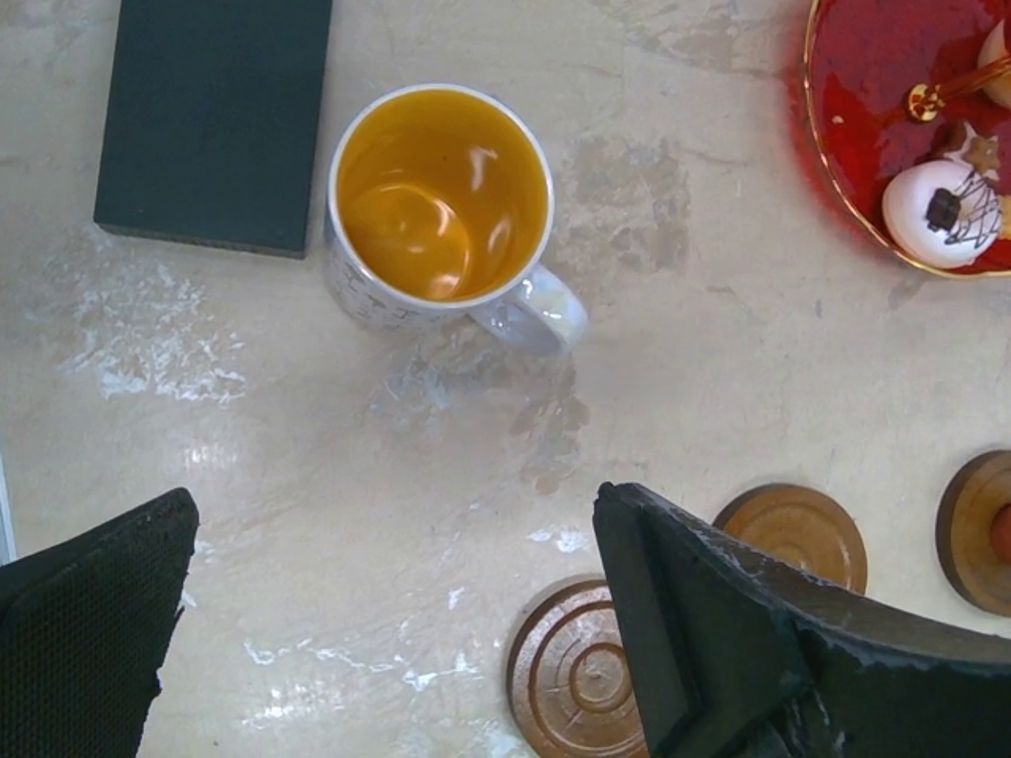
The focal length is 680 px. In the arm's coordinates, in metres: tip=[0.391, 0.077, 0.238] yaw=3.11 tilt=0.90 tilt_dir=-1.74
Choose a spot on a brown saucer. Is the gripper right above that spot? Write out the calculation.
Brown saucer: pixel (784, 517)
Where the gripper would land: (353, 456)
Error right in the image: about 0.257 m
Error up in the image: about -0.038 m
Image right, in the arm's axes = (cos(yaw), sin(yaw)) = (cos(3.11), sin(3.11)) = (-1.000, 0.032)
Image up, in the arm's axes = (-sin(yaw), cos(yaw)) = (-0.032, -1.000)
Move = error right * image right + error up * image up = 0.257 * (-1.000, 0.032) + (-0.038) * (-0.032, -1.000) = (-0.256, 0.046) m
Target = tip + move = (0.391, 0.077) + (-0.256, 0.046) = (0.135, 0.123) m
Length of the move = sqrt((-0.256)^2 + 0.046^2) = 0.260 m
Lined up (within 0.02 m)? 0.260 >= 0.02, so no
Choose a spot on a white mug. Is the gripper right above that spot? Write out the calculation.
White mug: pixel (439, 185)
Where the gripper would land: (353, 456)
Error right in the image: about 0.041 m
Error up in the image: about 0.139 m
Image right, in the arm's axes = (cos(yaw), sin(yaw)) = (cos(3.11), sin(3.11)) = (-1.000, 0.032)
Image up, in the arm's axes = (-sin(yaw), cos(yaw)) = (-0.032, -1.000)
Move = error right * image right + error up * image up = 0.041 * (-1.000, 0.032) + 0.139 * (-0.032, -1.000) = (-0.045, -0.138) m
Target = tip + move = (0.391, 0.077) + (-0.045, -0.138) = (0.346, -0.061) m
Length of the move = sqrt((-0.045)^2 + (-0.138)^2) = 0.145 m
Lined up (within 0.02 m)? 0.145 >= 0.02, so no
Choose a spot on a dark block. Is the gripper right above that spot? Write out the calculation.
Dark block: pixel (221, 59)
Where the gripper would land: (353, 456)
Error right in the image: about -0.069 m
Error up in the image: about 0.197 m
Image right, in the arm's axes = (cos(yaw), sin(yaw)) = (cos(3.11), sin(3.11)) = (-1.000, 0.032)
Image up, in the arm's axes = (-sin(yaw), cos(yaw)) = (-0.032, -1.000)
Move = error right * image right + error up * image up = -0.069 * (-1.000, 0.032) + 0.197 * (-0.032, -1.000) = (0.063, -0.199) m
Target = tip + move = (0.391, 0.077) + (0.063, -0.199) = (0.454, -0.122) m
Length of the move = sqrt(0.063^2 + (-0.199)^2) = 0.209 m
Lined up (within 0.02 m)? 0.209 >= 0.02, so no
